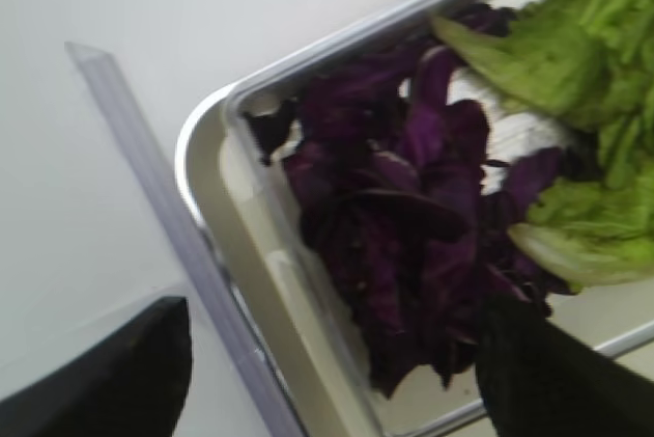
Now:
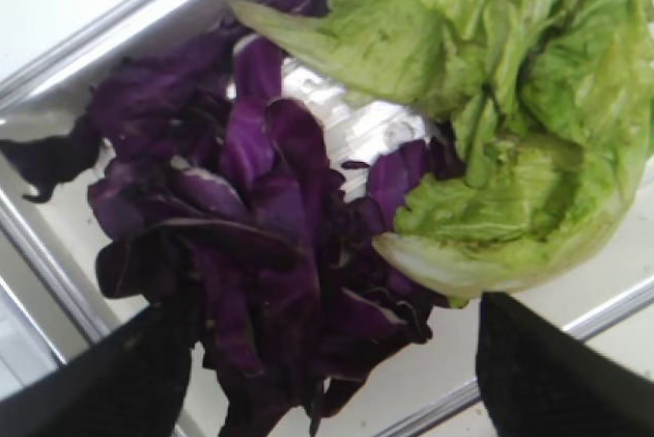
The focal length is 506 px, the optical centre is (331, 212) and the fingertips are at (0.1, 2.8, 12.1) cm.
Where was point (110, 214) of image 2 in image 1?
[304, 183]
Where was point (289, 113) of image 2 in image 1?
[467, 112]
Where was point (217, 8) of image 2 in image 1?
[416, 23]
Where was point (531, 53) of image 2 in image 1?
out of view
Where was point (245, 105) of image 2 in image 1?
[422, 104]
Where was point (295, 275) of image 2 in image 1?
[457, 246]
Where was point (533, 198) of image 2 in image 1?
[650, 205]
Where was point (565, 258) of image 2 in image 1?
out of view
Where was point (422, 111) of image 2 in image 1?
[569, 122]
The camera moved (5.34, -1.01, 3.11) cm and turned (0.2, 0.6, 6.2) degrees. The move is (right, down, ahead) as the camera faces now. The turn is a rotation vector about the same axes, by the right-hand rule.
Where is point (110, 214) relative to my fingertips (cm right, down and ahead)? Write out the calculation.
In image 1: (304, 183)
Lens distortion: small
With the camera's turn undone = (304, 183) rotated by (-0.2, -0.6, -6.2) degrees = (296, 188)
Parallax in x = 296 - 110 = 186 px
Pixels from centre = 296 - 331 = -35 px
Depth = (focal length * move right - pixels from centre * move ahead) / parallax = (506 * 5.34 - (-35) * 3.11) / 186 = (2702.04 - (-108.85)) / 186 = 2810.89 / 186 = 15.1 cm
Right of the camera = (x - centre x) * depth / focal length = (110 - 331) * 15.1 / 506 = -6.6 cm
Down from the camera = (y - centre y) * depth / focal length = (214 - 212) * 15.1 / 506 = 0.1 cm
Offset = (right, down, depth) - fingertips = (-6.6, 0.1, 15.1) - (0.1, 2.8, 12.1) = (-6.7, -2.7, 3.0) cm
Between the fingers? no
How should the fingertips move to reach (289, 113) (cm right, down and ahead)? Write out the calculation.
In image 1: (467, 112)
Lens distortion: small
With the camera's turn undone = (467, 112) rotated by (-0.2, -0.6, -6.2) degrees = (450, 100)
Parallax in x = 450 - 289 = 161 px
Pixels from centre = 450 - 331 = 119 px
Depth = (focal length * move right - pixels from centre * move ahead) / parallax = (506 * 5.34 - 119 * 3.11) / 161 = (2702.04 - 370.09) / 161 = 2331.95 / 161 = 14.5 cm
Right of the camera = (x - centre x) * depth / focal length = (289 - 331) * 14.5 / 506 = -1.2 cm
Down from the camera = (y - centre y) * depth / focal length = (113 - 212) * 14.5 / 506 = -2.8 cm
Offset = (right, down, depth) - fingertips = (-1.2, -2.8, 14.5) - (0.1, 2.8, 12.1) = (-1.3, -5.6, 2.4) cm
Between the fingers? no
